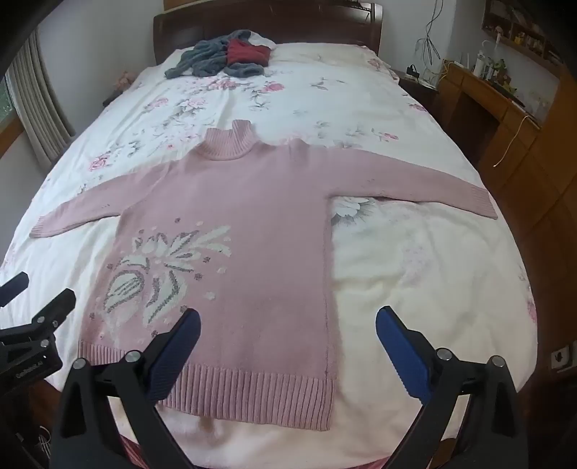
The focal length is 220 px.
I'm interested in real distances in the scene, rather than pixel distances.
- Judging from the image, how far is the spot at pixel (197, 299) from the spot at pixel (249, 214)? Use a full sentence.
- The estimated distance from the spot at pixel (249, 214) to the spot at pixel (197, 299) is 173 mm.
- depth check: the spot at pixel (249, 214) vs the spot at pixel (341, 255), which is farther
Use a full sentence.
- Of the spot at pixel (249, 214) and the spot at pixel (341, 255), the one sitting further away is the spot at pixel (249, 214).
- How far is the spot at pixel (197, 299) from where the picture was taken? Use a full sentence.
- In this image, the depth of the spot at pixel (197, 299) is roughly 304 mm.
